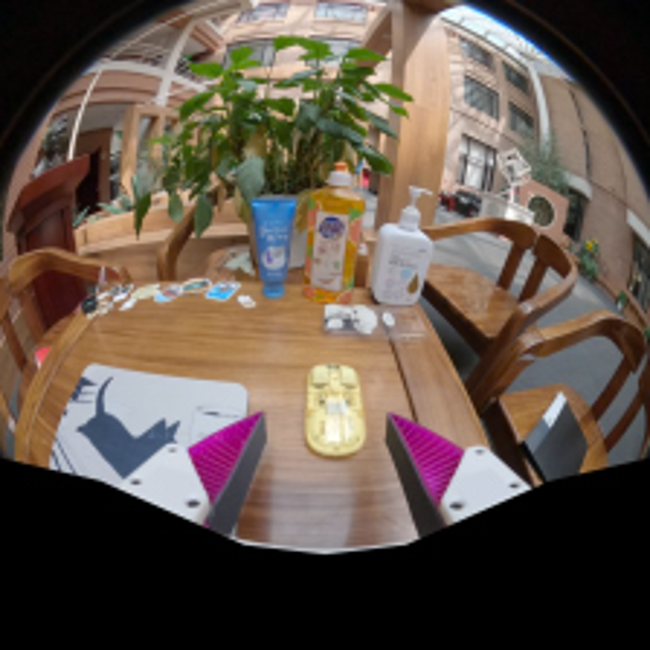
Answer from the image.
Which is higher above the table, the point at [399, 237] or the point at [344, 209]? The point at [344, 209] is higher.
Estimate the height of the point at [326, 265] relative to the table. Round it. Its height is 7 centimetres.
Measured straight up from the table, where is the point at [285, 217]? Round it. It's 13 centimetres up.
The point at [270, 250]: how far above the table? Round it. Its height is 8 centimetres.
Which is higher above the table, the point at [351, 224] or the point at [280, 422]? It's the point at [351, 224].
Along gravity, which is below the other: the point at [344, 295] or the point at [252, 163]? It's the point at [344, 295].
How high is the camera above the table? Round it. The camera is at 22 centimetres.
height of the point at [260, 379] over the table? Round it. It's 0 centimetres up.
